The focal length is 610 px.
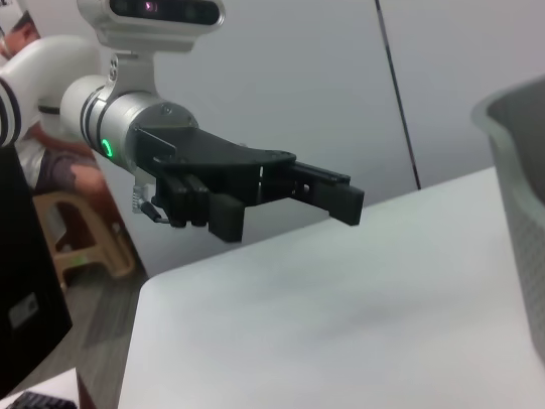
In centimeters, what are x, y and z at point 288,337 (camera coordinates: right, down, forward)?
(1.5, 12.2, 55.8)

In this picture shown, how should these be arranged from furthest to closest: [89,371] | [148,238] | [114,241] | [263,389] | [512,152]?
[114,241]
[89,371]
[148,238]
[263,389]
[512,152]

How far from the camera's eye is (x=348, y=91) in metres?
0.741

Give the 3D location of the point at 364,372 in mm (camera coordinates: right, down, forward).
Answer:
(72, 133, 487)

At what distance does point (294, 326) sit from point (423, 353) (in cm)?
12.9

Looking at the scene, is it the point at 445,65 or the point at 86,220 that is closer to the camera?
the point at 445,65

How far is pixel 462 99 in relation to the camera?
750 millimetres

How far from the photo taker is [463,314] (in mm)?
514

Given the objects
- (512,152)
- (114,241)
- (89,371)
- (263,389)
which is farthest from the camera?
(114,241)

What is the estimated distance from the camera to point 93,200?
226.1cm

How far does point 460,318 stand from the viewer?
0.510 metres

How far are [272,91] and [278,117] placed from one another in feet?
0.111

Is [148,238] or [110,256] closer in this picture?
[148,238]

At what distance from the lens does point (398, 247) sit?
0.641 metres

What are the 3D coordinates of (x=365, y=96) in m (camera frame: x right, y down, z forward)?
(0.113, -0.132, 0.745)

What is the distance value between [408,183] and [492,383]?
38.9cm

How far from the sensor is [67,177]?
2.253 m

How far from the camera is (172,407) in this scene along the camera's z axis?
521 mm

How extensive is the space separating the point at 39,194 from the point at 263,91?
5.876 feet

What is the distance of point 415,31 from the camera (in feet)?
2.342

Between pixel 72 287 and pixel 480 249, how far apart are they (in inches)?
84.85

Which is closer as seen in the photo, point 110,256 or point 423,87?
point 423,87

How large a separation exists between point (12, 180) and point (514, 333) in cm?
63.4
